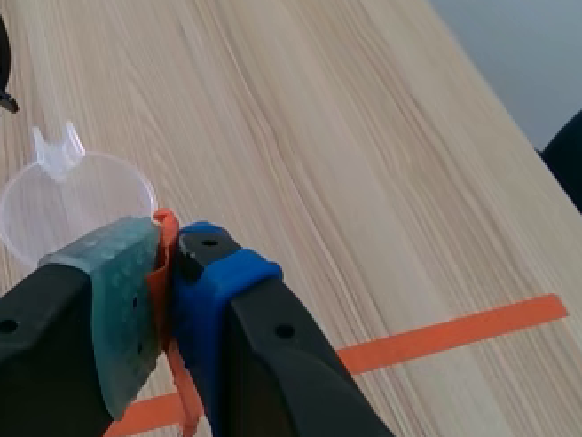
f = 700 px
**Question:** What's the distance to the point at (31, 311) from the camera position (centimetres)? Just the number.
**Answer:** 8.8

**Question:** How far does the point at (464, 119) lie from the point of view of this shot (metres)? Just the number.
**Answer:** 0.626

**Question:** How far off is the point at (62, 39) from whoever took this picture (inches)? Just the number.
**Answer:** 24.0

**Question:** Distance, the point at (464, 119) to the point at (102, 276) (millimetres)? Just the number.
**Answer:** 562

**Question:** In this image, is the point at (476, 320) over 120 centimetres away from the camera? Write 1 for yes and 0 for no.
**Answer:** 0

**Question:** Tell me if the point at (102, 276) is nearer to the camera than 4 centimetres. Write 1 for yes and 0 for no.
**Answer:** 0

